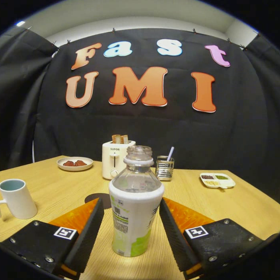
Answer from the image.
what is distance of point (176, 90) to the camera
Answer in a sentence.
Relative to the camera, point (176, 90) sits at a depth of 68.4 cm.
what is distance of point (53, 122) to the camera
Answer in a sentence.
Relative to the camera, point (53, 122) sits at a depth of 86.4 cm.
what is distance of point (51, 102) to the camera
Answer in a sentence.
Relative to the camera, point (51, 102) sits at a depth of 85.4 cm.
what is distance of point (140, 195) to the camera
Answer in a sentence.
Relative to the camera, point (140, 195) sits at a depth of 10.1 cm.
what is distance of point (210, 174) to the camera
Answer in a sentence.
Relative to the camera, point (210, 174) sits at a depth of 52.6 cm.
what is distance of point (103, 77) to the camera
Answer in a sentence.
Relative to the camera, point (103, 77) sits at a depth of 75.1 cm.
